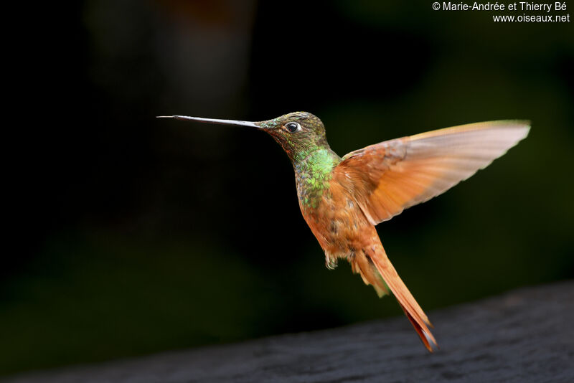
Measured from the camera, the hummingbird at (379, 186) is 34.4cm away.
